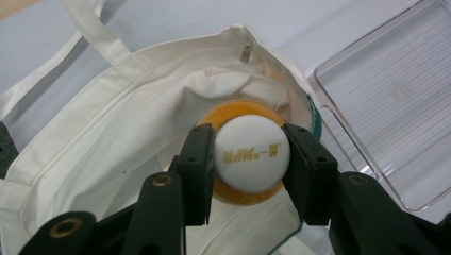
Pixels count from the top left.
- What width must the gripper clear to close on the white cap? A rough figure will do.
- Approx. 29mm
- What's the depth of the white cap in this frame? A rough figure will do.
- Approx. 89mm
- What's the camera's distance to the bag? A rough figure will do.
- Approx. 190mm
